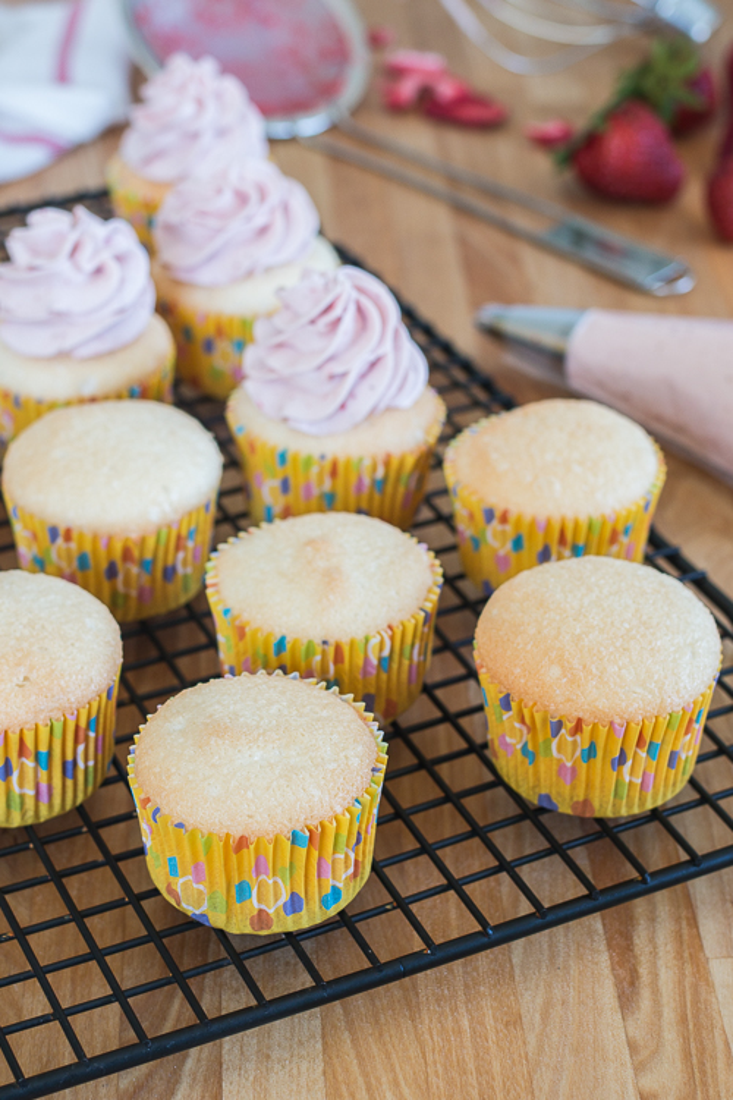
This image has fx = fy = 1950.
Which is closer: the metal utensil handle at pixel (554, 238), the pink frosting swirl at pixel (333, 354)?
The pink frosting swirl.

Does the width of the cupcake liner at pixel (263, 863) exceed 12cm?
No.

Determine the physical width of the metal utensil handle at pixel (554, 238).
Around 1.6cm.

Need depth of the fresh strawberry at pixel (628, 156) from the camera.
Around 79.4cm.

